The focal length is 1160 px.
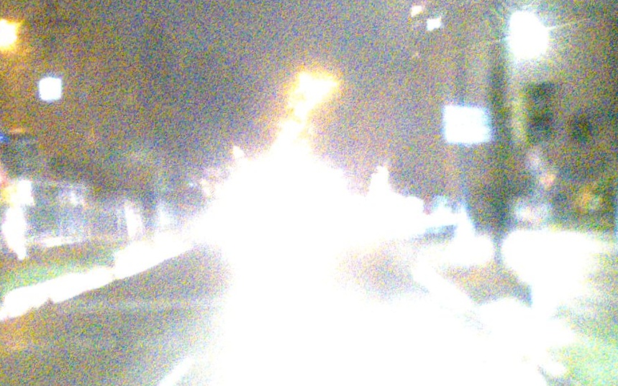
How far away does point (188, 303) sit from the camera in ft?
56.7

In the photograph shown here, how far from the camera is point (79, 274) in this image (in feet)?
77.0

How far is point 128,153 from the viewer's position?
123 ft

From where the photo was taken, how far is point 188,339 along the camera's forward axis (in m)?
12.7

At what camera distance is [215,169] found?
233 feet

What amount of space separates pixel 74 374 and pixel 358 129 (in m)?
15.3

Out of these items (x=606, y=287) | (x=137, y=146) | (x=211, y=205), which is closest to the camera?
(x=606, y=287)

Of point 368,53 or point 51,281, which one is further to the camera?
point 368,53

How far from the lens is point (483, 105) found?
25.0 meters

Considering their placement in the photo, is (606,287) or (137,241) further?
(137,241)

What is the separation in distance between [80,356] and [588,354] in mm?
4943

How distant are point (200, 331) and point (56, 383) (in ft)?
11.9

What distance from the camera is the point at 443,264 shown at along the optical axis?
24078 millimetres

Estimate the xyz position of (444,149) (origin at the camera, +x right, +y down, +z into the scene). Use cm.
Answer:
(295, -91, 2519)

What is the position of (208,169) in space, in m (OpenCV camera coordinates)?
(-6.11, -1.32, 70.97)

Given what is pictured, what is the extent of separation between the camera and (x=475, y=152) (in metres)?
25.1

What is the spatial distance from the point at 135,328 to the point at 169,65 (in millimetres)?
61287

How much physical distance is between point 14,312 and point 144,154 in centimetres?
1990

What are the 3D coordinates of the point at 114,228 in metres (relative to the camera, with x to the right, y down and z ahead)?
(-6.19, 1.10, 37.31)

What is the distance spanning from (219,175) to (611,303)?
188 feet

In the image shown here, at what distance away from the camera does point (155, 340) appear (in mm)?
12739

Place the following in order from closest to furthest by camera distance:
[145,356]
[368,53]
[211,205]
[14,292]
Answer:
[145,356] < [14,292] < [368,53] < [211,205]

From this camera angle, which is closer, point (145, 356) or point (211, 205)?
point (145, 356)
